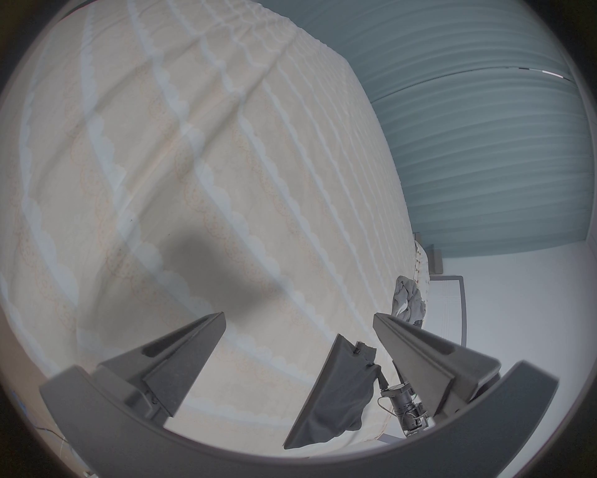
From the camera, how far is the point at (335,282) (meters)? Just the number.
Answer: 0.259
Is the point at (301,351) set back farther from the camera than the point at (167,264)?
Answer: yep
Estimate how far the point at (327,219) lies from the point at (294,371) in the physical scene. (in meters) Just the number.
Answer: 0.229
